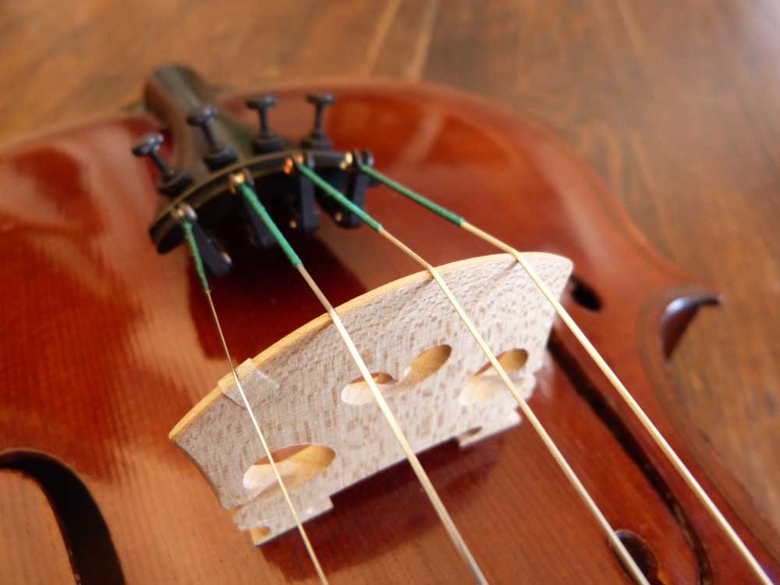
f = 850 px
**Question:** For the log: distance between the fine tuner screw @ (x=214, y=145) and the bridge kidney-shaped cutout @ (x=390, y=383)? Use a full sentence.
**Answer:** The distance from the fine tuner screw @ (x=214, y=145) to the bridge kidney-shaped cutout @ (x=390, y=383) is 4.2 centimeters.

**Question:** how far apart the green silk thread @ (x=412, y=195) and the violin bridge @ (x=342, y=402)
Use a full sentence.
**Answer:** As the crow flies, the green silk thread @ (x=412, y=195) to the violin bridge @ (x=342, y=402) is 2.5 centimeters.

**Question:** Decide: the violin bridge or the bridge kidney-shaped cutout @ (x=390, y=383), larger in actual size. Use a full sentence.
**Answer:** Going by longest dimension, the larger of the violin bridge and the bridge kidney-shaped cutout @ (x=390, y=383) is the violin bridge.

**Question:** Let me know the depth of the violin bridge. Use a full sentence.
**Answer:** The distance between the lens and the violin bridge is 8.1 centimeters.

